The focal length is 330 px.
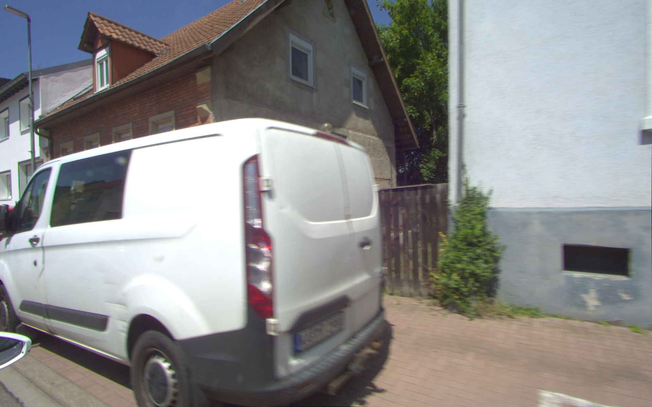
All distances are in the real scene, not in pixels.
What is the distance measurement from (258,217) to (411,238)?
3642 millimetres

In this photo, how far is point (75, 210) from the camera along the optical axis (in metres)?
3.00

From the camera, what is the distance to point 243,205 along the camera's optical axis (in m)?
1.89

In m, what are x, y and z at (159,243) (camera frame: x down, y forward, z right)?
(0.20, 2.12, -1.07)

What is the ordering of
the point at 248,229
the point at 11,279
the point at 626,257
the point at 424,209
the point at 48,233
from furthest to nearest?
the point at 424,209 → the point at 626,257 → the point at 11,279 → the point at 48,233 → the point at 248,229

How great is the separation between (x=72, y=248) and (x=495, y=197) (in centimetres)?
457

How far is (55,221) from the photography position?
118 inches

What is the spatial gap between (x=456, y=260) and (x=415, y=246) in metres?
0.87

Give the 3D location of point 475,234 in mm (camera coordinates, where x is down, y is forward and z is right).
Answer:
(302, 4179, 1866)

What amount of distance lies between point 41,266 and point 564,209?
545 cm

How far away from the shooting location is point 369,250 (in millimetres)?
2653

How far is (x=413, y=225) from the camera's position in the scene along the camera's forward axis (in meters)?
5.00

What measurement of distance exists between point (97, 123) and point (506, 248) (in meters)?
12.3

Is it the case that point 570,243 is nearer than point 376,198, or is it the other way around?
point 376,198

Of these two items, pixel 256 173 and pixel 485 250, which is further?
pixel 485 250

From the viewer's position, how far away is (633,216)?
11.5ft

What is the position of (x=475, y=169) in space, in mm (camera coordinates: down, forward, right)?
(-522, 4455, 1994)

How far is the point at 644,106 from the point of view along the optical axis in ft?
11.5

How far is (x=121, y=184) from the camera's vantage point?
2.37 metres

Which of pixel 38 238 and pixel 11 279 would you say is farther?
pixel 11 279

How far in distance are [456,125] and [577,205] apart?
169 centimetres

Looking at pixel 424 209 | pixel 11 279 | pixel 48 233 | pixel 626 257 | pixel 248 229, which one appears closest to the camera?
pixel 248 229

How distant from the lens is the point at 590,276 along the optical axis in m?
3.74
